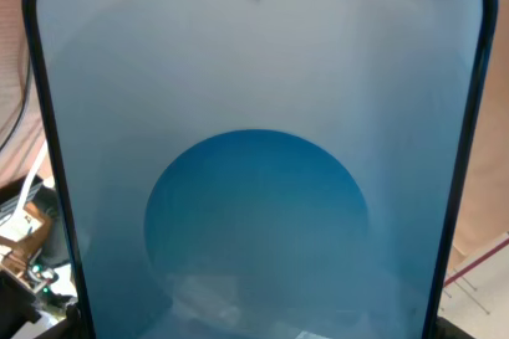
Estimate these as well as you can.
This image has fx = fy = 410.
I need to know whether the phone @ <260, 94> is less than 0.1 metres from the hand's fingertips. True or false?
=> true
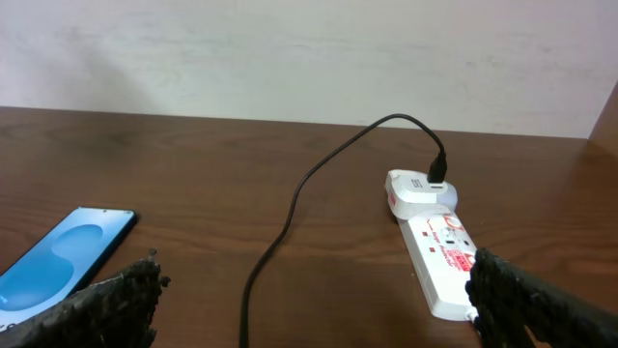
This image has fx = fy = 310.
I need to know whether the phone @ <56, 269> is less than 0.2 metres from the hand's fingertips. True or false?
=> false
